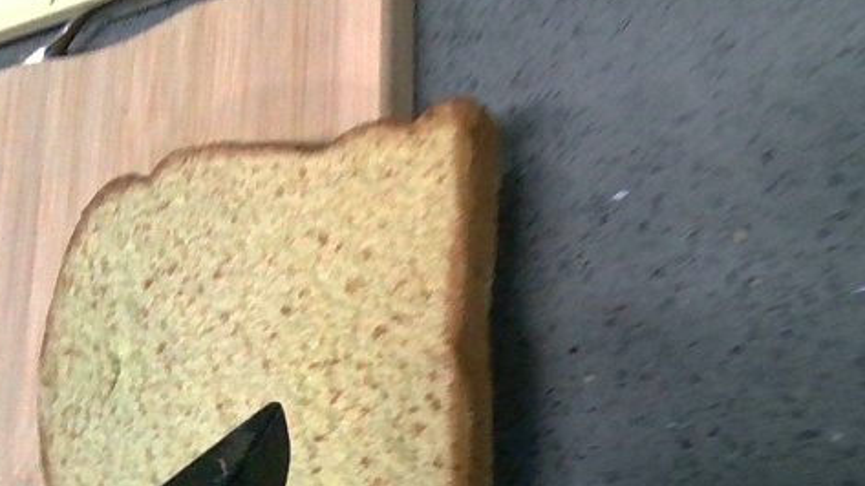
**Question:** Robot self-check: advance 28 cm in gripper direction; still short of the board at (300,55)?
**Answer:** Nope

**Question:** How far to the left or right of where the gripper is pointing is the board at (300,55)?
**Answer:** Left: 7.3 cm

